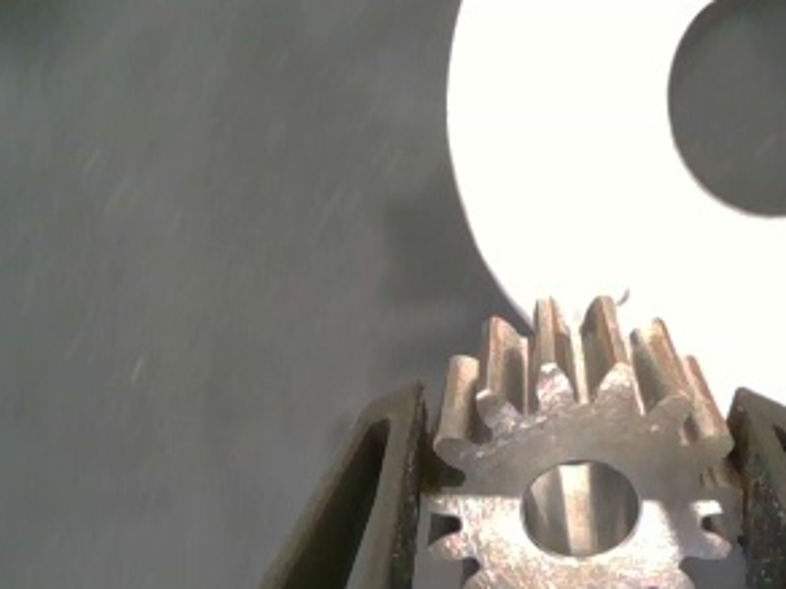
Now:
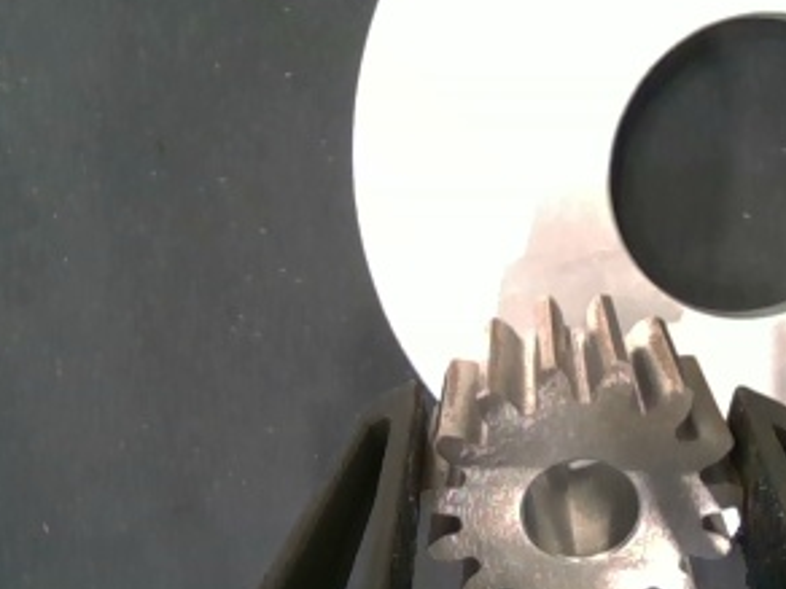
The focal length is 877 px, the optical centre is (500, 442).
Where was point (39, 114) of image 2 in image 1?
[190, 1]
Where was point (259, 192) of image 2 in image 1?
[368, 85]
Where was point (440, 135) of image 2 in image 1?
[527, 48]
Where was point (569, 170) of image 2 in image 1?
[629, 87]
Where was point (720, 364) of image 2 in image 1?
[737, 261]
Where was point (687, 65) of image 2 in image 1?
[728, 14]
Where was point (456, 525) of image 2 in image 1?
on the gripper
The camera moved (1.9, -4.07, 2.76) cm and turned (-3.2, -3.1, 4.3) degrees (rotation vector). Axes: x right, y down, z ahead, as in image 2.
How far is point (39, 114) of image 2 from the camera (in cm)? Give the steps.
Same point in image 1: (190, 1)
Lens distortion: small
With the camera's turn undone = (190, 1) rotated by (3.2, 3.1, -4.3) degrees = (200, -30)
Disparity in x = 200 - 39 = 161 px
Pixels from centre = 200 - 500 = -300 px
Depth = (focal length * move right - pixels from centre * move ahead) / disparity = (877 * 1.9 - (-300) * 2.76) / 161 = (1666.3 - (-828)) / 161 = 2494.3 / 161 = 15.5 cm
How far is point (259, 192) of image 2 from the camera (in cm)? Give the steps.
Same point in image 1: (368, 85)
Lens distortion: small
With the camera's turn undone = (368, 85) rotated by (3.2, 3.1, -4.3) degrees = (385, 39)
Disparity in y = 39 - 192 = -153 px
Pixels from centre = 39 - 442 = -403 px
Depth = (focal length * move down - pixels from centre * move ahead) / disparity = (877 * (-4.07) - (-403) * 2.76) / (-153) = (-3569.39 - (-1112.28)) / (-153) = -2457.11 / (-153) = 16.1 cm
